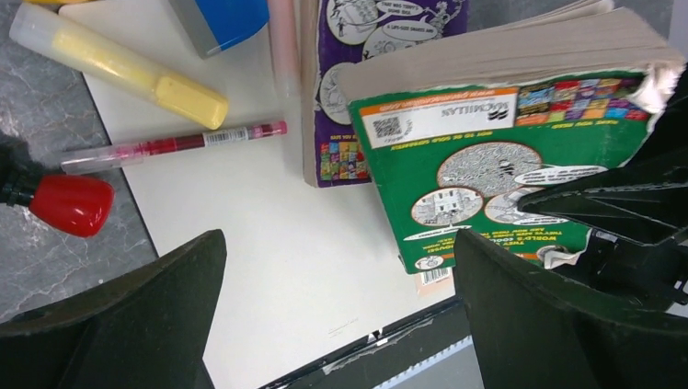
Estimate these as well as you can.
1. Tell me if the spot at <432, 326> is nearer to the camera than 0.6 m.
yes
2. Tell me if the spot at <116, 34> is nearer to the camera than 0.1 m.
no
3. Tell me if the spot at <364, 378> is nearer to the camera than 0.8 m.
yes
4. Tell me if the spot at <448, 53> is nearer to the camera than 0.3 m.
yes
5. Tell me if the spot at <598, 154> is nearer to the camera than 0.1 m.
no
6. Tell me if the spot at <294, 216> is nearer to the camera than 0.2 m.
no
